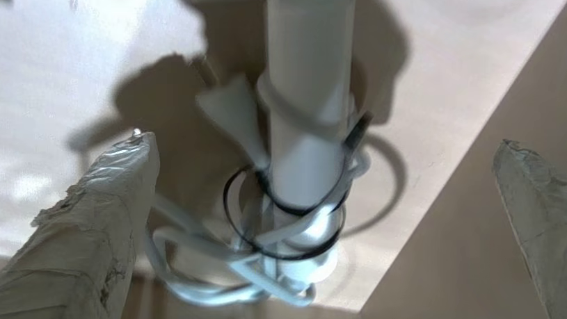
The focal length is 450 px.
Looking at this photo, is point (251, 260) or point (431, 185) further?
point (431, 185)

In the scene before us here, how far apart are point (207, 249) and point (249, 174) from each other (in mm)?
46

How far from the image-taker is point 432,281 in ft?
0.881

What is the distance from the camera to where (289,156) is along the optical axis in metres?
0.196

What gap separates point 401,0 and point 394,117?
0.207 feet

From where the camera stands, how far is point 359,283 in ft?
1.031

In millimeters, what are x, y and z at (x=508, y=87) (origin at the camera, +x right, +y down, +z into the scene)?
(128, -41, 253)

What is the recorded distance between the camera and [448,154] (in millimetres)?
271

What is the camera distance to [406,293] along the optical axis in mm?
288

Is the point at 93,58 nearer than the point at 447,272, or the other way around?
the point at 93,58

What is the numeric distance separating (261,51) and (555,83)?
14.9 cm

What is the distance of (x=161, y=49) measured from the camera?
0.212 metres

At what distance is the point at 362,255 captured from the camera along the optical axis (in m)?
0.301

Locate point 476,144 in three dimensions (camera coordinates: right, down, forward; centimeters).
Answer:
(11.6, -0.9, 26.5)

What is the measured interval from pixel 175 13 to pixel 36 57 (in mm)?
66

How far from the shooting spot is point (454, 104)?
0.834 ft

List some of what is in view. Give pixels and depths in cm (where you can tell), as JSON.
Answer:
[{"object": "strapped cord", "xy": [234, 263]}, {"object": "hair dryer", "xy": [307, 137], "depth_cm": 18.9}]
